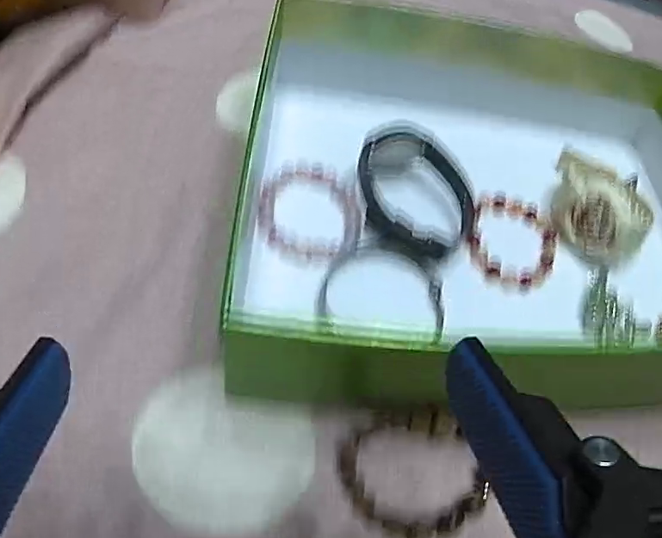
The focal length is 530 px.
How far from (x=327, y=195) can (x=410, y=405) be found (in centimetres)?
12.2

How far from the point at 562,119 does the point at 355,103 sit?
147 mm

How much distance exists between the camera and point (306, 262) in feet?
0.824

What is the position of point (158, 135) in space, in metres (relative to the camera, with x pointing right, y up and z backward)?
(-0.099, 0.076, -0.286)

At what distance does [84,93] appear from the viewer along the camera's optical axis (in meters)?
0.298

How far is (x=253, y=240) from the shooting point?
252mm

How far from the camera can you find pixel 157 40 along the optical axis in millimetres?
340

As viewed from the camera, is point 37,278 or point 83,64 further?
point 83,64

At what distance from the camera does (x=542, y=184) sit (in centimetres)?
30.9

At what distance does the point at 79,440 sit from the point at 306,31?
0.245m

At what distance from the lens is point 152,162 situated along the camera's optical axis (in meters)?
0.274

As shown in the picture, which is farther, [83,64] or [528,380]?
[83,64]

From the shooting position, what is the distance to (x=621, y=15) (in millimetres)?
499

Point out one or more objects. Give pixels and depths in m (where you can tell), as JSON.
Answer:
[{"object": "grey bangle", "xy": [380, 290]}, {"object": "cloth", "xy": [410, 479], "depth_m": 0.204}]

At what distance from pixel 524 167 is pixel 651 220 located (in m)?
0.089

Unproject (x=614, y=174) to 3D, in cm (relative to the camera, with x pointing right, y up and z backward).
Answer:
(17.9, 5.2, -29.3)

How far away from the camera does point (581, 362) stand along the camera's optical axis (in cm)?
17.2
